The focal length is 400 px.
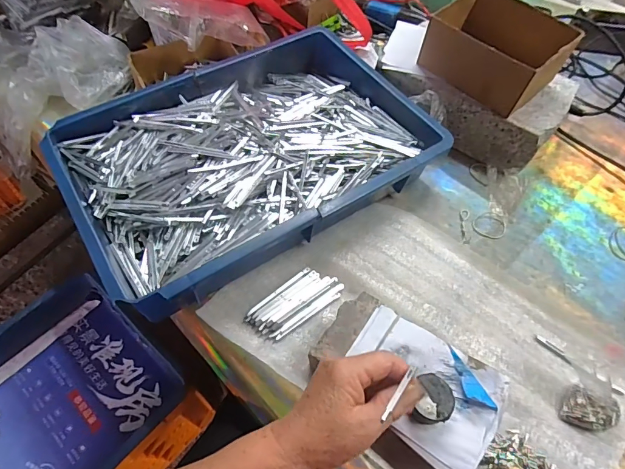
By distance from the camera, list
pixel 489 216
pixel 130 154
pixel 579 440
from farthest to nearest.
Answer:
pixel 489 216
pixel 130 154
pixel 579 440

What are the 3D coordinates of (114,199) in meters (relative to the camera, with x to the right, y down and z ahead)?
(-0.227, -0.040, 0.438)

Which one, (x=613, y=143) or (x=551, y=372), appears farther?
(x=613, y=143)

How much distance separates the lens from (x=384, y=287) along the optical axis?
1.495 ft

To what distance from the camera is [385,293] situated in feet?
1.484

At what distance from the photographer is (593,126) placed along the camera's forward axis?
0.631m

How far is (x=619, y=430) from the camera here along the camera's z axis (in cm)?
40.1

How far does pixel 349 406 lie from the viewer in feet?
0.913

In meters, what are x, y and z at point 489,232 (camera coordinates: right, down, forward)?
(0.221, -0.003, 0.519)

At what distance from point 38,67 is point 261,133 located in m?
0.344

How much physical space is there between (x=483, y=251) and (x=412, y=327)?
0.538 ft

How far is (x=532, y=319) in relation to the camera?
458 millimetres

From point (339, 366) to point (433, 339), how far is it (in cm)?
14.4

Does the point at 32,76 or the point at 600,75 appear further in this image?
the point at 600,75

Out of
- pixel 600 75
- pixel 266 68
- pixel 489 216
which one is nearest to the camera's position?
pixel 489 216

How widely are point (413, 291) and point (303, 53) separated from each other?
39.6 cm

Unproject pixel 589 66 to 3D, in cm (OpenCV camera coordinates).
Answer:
(46.1, -28.1, 70.2)

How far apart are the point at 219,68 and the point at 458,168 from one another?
35.9 centimetres

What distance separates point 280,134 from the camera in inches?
20.13

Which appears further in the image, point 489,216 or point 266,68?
point 266,68

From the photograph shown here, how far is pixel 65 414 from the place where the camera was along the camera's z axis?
0.587 m

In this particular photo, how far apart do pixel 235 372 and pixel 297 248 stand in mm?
157

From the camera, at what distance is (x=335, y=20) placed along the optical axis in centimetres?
70.7
